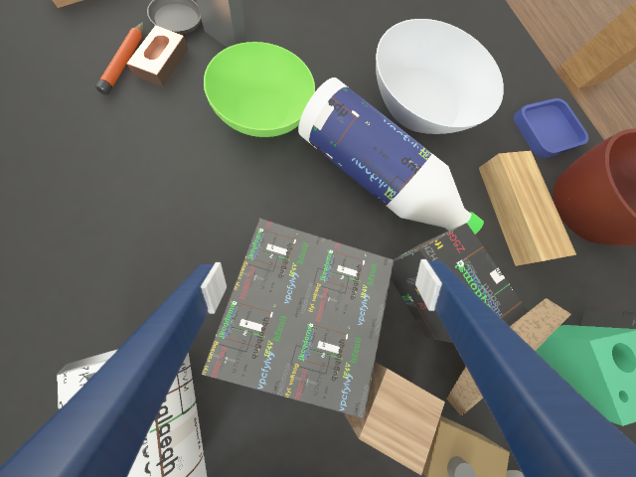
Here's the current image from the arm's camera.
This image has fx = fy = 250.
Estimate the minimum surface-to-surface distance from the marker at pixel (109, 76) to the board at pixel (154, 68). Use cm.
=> about 1.1 cm
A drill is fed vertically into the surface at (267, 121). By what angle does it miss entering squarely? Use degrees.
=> about 0 degrees
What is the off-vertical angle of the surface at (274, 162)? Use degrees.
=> about 90 degrees
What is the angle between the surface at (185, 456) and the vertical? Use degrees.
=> about 24 degrees
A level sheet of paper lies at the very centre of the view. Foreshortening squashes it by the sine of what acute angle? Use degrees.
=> about 73 degrees
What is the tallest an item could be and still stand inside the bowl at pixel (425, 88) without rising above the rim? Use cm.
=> about 4.3 cm
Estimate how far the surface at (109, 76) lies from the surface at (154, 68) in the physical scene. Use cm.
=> about 4.7 cm
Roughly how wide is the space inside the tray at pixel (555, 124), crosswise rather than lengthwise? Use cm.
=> about 6.9 cm
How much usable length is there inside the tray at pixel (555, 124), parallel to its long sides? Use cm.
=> about 7.8 cm
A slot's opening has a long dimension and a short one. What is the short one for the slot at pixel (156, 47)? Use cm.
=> about 1.7 cm
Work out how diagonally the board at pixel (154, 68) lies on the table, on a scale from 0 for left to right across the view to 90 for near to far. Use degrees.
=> about 72 degrees
